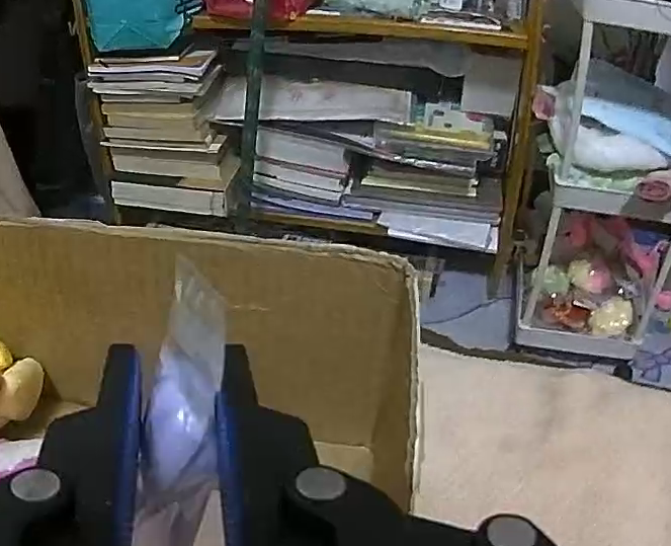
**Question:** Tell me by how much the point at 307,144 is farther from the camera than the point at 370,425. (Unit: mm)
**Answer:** ~670 mm

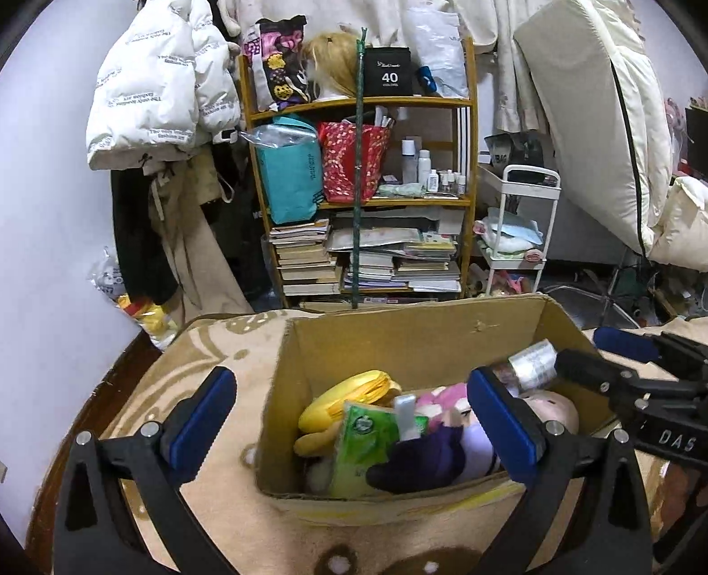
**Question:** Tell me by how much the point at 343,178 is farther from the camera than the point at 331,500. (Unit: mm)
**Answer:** ~684 mm

